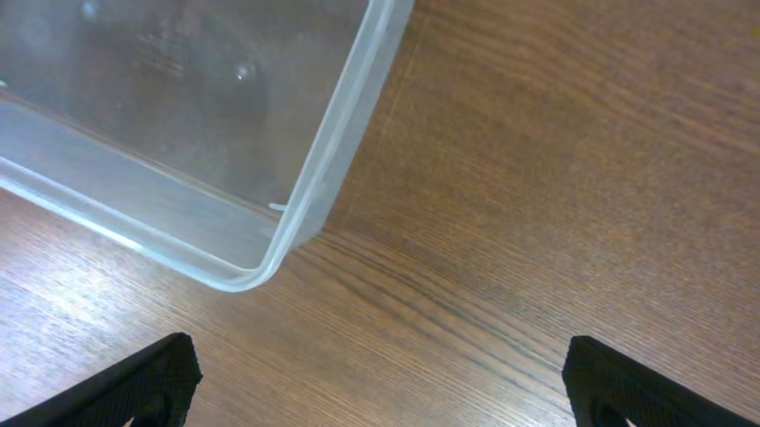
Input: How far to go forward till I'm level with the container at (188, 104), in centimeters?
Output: 18.8 centimeters
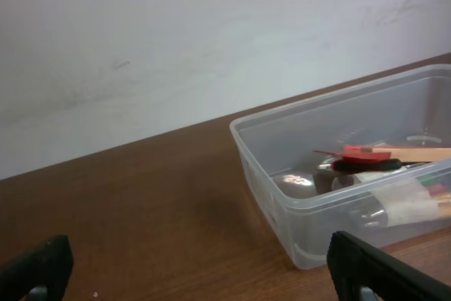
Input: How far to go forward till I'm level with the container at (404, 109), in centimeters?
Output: 31.0 centimeters
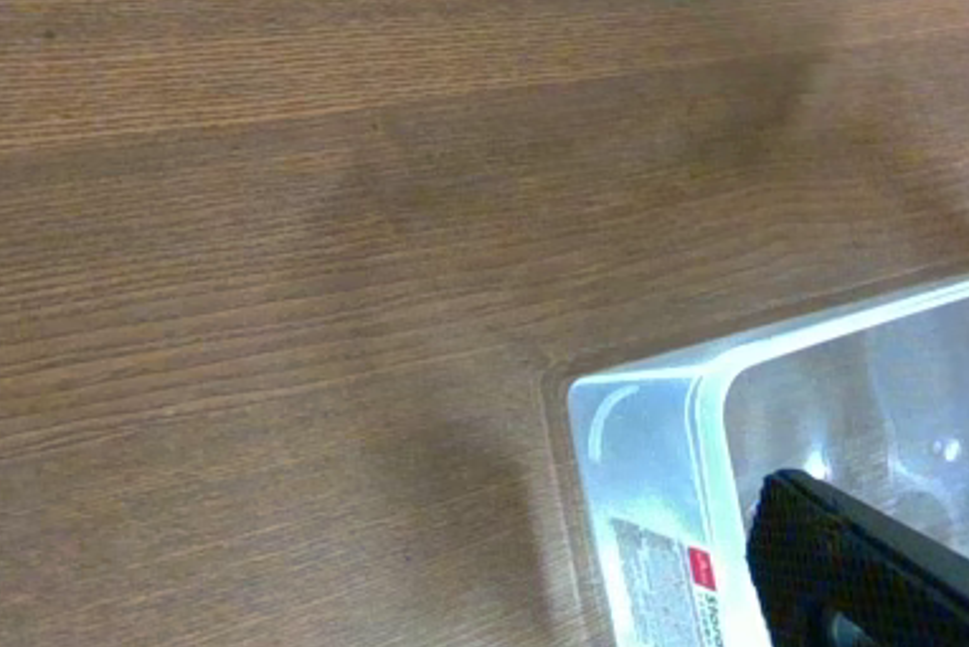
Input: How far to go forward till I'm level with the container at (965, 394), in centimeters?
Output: 26.3 centimeters
